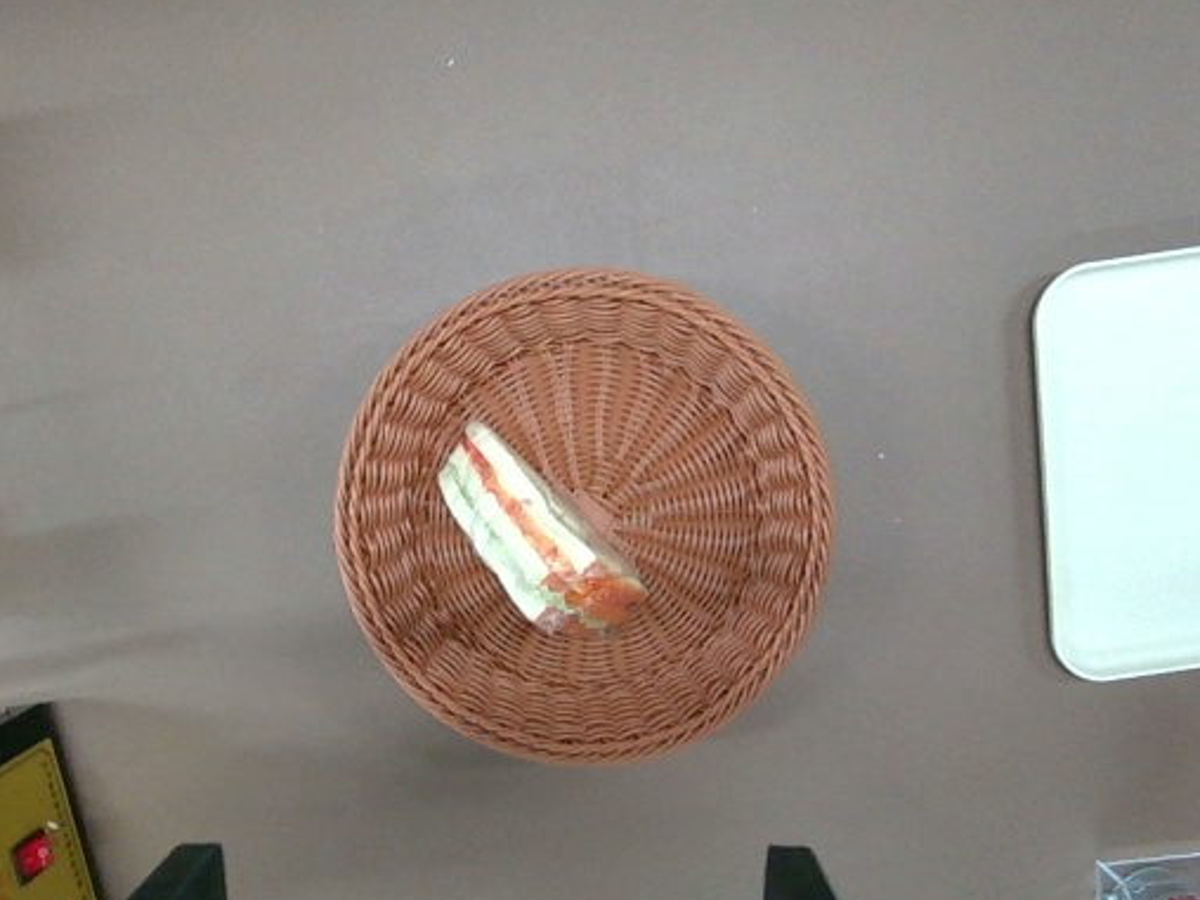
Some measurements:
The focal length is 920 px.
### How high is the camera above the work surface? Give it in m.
Approximately 0.587 m.

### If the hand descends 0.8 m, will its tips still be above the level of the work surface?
No.

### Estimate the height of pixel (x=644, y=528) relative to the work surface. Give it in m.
Approximately 0.017 m.

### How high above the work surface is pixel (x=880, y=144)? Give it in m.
Approximately 0.000 m.

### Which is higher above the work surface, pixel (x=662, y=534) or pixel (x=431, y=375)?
Pixel (x=431, y=375).

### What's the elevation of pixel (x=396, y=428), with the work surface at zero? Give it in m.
Approximately 0.038 m.

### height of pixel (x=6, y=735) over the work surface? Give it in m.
Approximately 0.052 m.

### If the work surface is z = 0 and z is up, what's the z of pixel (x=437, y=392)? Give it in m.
Approximately 0.027 m.

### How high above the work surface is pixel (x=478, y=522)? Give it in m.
Approximately 0.076 m.

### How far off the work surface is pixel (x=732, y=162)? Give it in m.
Approximately 0.000 m.

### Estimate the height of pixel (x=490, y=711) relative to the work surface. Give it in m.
Approximately 0.044 m.

